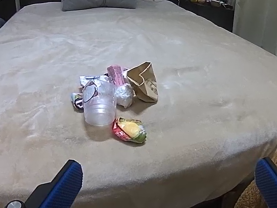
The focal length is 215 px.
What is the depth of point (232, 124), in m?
0.508
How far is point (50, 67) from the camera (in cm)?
59.1
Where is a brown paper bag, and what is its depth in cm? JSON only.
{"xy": [143, 81], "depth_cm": 46.9}
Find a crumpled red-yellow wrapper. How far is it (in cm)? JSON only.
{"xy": [130, 130], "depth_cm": 41.1}
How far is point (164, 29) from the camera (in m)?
1.085
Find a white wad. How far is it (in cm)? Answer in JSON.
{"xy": [124, 92], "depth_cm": 45.9}
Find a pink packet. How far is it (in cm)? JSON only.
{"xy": [115, 74], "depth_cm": 50.3}
